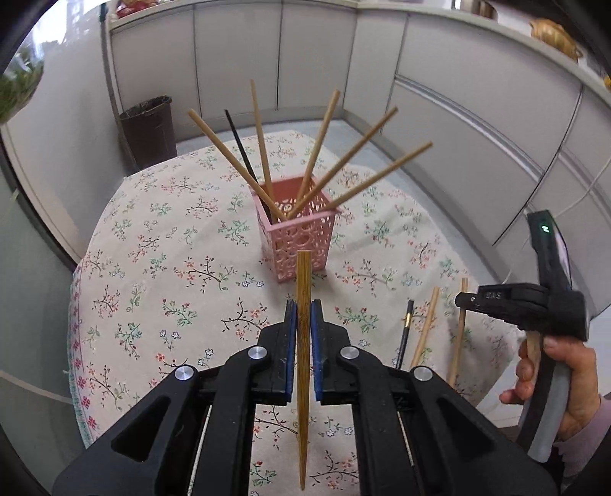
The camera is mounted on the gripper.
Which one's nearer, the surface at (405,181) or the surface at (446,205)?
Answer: the surface at (446,205)
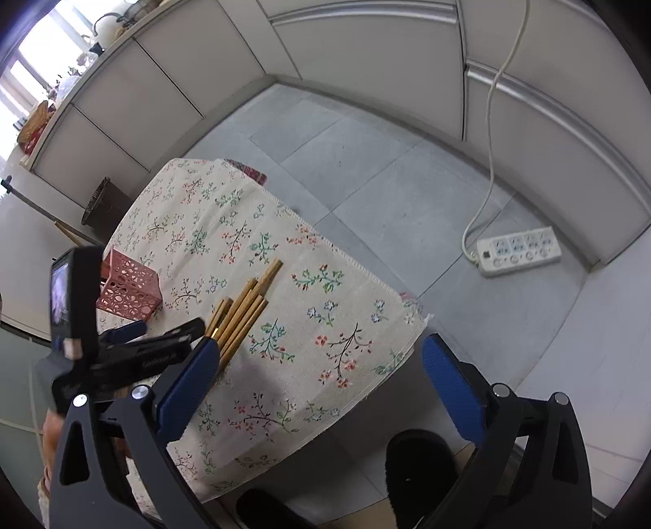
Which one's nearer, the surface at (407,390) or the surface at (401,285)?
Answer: the surface at (407,390)
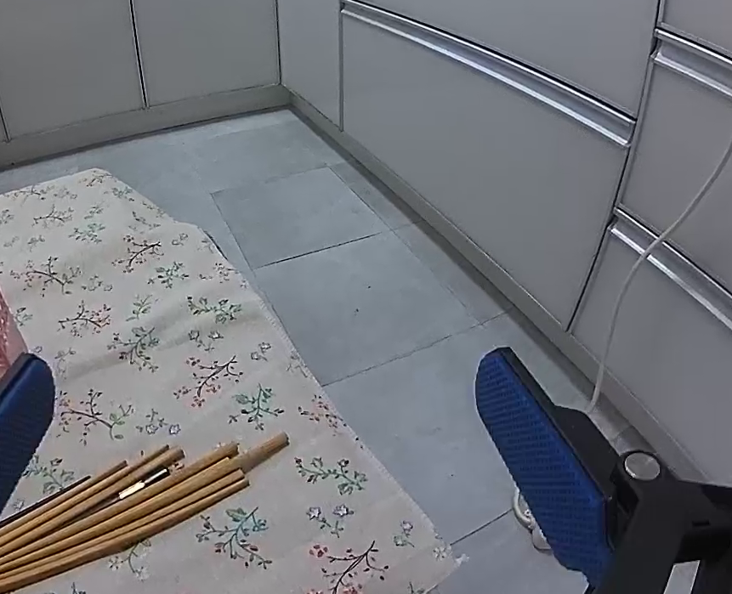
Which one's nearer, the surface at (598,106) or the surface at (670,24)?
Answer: the surface at (670,24)
